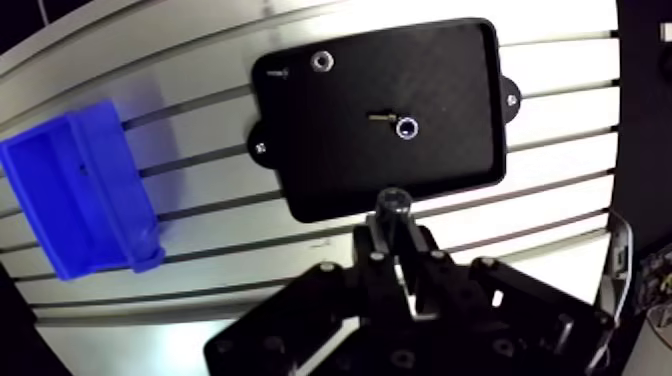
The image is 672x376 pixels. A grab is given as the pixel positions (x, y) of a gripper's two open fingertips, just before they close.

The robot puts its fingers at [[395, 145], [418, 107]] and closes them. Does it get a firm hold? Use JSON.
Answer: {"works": true}

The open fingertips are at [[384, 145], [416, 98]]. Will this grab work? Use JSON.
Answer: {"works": true}

